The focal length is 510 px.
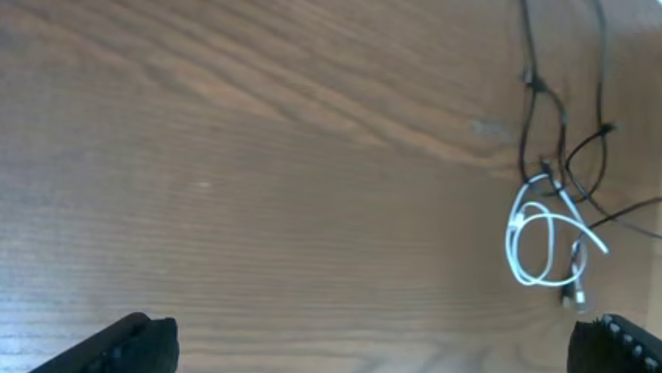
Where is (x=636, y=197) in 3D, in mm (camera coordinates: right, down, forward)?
(478, 17, 754)

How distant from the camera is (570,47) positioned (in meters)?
0.597

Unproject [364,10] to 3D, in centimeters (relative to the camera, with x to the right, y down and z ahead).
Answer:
(2.7, -14.1, 39.9)

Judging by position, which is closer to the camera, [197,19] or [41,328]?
[41,328]

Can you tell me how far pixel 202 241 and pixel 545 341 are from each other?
469 millimetres

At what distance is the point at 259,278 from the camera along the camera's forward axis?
363 millimetres

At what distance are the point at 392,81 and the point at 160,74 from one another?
19.1cm

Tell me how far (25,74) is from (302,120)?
6.70 inches

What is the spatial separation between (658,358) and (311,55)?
0.330 metres

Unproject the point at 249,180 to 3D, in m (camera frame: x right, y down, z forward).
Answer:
(-0.055, -0.005, 0.351)

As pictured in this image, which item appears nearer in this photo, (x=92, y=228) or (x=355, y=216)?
(x=92, y=228)

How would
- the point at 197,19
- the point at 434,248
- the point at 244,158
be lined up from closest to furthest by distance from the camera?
the point at 197,19 → the point at 244,158 → the point at 434,248

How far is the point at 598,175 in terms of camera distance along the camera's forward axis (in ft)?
2.195

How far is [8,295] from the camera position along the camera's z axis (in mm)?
276

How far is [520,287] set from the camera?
567mm

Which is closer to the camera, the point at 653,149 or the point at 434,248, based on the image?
the point at 434,248

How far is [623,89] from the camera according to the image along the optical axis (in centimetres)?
69.9

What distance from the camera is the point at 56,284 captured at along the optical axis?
0.946 feet

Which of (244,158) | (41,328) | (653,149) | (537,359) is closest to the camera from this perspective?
(41,328)

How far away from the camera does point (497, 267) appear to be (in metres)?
0.536

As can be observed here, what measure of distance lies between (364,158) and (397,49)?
9.9 centimetres

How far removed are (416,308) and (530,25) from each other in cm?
33.2

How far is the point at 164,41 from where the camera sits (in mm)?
310
